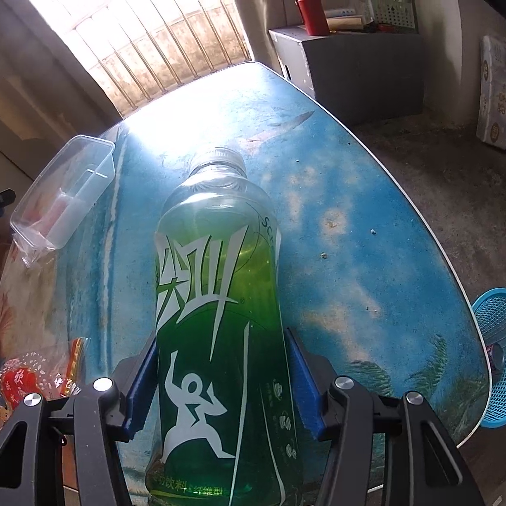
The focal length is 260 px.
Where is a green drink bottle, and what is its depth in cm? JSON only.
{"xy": [225, 470], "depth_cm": 6.9}
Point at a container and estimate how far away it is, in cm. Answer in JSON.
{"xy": [39, 205], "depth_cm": 28.7}
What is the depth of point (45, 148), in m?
0.928
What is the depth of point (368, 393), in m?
0.067
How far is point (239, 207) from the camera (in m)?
0.124
